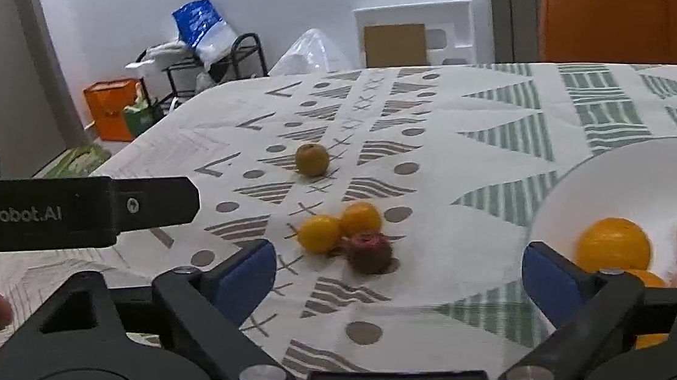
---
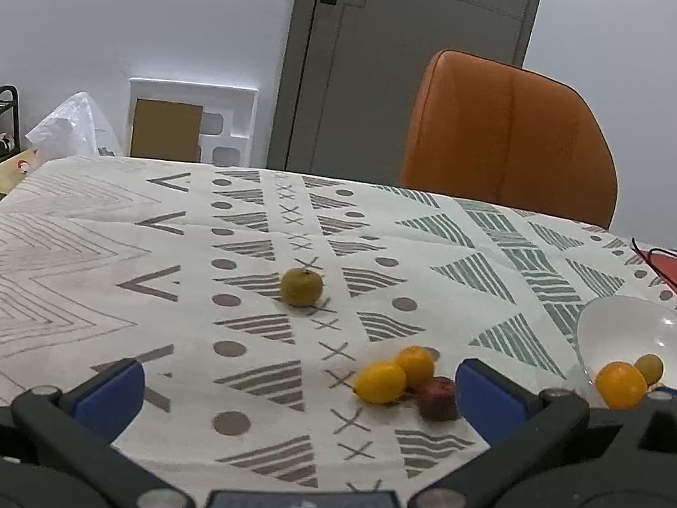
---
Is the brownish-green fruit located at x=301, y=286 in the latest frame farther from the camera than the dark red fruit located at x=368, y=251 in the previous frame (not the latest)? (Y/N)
Y
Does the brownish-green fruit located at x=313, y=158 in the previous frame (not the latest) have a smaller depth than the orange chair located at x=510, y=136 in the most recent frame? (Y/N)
Y
